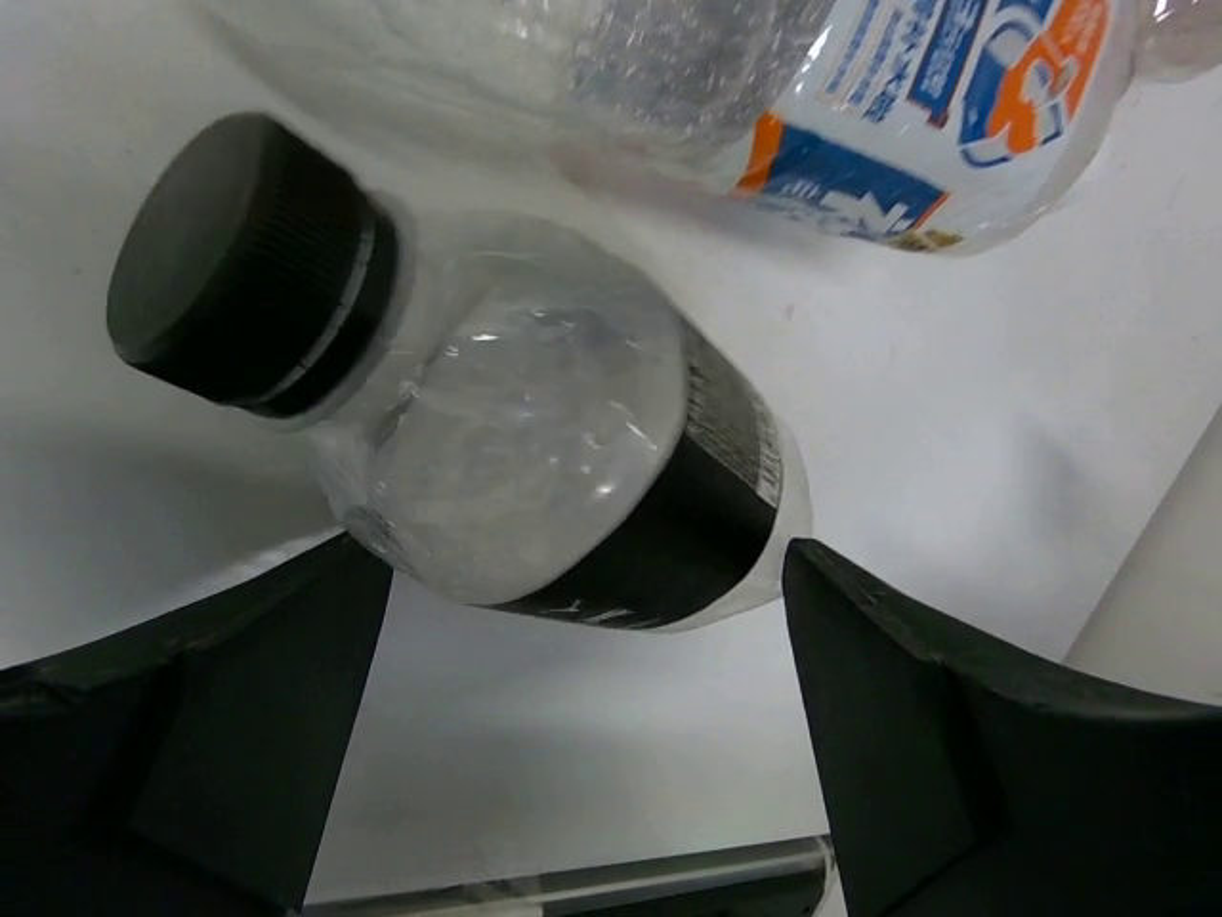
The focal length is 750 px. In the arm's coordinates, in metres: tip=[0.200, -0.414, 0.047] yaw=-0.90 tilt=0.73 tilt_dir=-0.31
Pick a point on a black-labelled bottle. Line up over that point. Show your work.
Black-labelled bottle: pixel (531, 438)
Where the gripper would land: (580, 549)
Gap right in the image ~ -0.022 m
Gap up in the image ~ 0.040 m
Image right, in the arm's axes = (cos(yaw), sin(yaw)) = (cos(-0.90), sin(-0.90)) = (0.622, -0.783)
Image up, in the arm's axes = (-sin(yaw), cos(yaw)) = (0.783, 0.622)
Move = gap right * image right + gap up * image up = -0.022 * (0.622, -0.783) + 0.040 * (0.783, 0.622) = (0.018, 0.042) m
Goal = tip + move = (0.200, -0.414) + (0.018, 0.042) = (0.218, -0.372) m
Distance to move = sqrt(0.018**2 + 0.042**2) = 0.046 m
Lined up before the move (within 0.02 m)? 0.046 >= 0.02, so no
